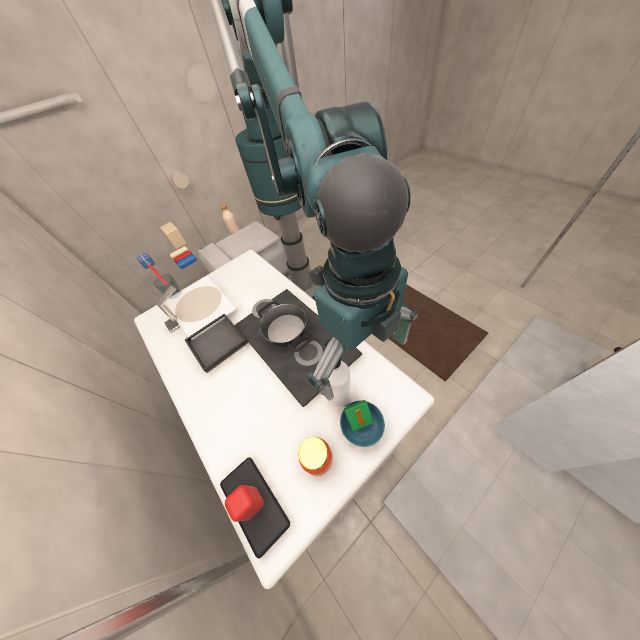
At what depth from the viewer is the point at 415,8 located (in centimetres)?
230.1

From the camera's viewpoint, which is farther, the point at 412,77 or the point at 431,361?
the point at 412,77

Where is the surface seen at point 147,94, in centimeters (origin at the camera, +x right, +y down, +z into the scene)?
(-103.9, -135.8, 150.6)

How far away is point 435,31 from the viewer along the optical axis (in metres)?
2.580

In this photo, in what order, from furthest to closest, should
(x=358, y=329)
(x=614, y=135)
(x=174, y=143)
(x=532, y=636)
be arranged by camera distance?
1. (x=614, y=135)
2. (x=174, y=143)
3. (x=532, y=636)
4. (x=358, y=329)

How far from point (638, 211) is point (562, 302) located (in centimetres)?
145.9

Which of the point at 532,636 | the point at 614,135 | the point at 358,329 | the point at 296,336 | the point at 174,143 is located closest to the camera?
the point at 358,329

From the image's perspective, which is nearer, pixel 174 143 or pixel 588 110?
pixel 174 143

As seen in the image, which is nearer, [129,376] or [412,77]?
[129,376]

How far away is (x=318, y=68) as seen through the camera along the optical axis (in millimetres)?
2048

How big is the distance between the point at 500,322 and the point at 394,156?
2.620 meters

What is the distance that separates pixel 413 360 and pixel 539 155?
2768 millimetres

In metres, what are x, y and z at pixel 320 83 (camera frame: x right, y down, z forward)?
(0.004, -2.009, 2.125)

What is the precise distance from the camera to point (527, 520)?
44.32 inches

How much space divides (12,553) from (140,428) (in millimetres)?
602

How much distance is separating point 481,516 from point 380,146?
1.563 metres

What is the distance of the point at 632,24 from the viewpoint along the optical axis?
5.990ft

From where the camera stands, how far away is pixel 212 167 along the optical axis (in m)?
1.950

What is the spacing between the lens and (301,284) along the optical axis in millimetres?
1875

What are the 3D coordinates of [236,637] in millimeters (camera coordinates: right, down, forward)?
(-226, 861, 678)

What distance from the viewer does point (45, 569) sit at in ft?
1.384

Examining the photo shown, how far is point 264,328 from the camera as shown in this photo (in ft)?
2.735

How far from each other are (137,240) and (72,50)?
99.7cm
